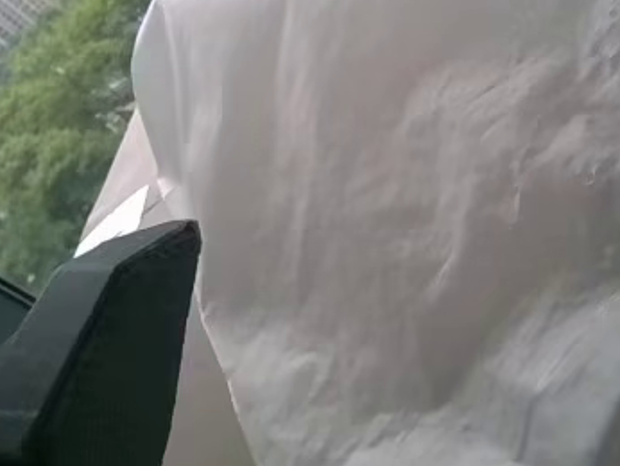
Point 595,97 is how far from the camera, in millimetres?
Around 92 millimetres.
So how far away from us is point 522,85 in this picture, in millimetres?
Around 107 millimetres.
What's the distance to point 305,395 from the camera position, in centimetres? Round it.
Around 13 centimetres.
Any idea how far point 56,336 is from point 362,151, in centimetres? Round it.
Around 8 centimetres.
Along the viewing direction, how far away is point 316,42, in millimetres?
Around 153 millimetres.
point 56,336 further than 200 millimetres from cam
No.
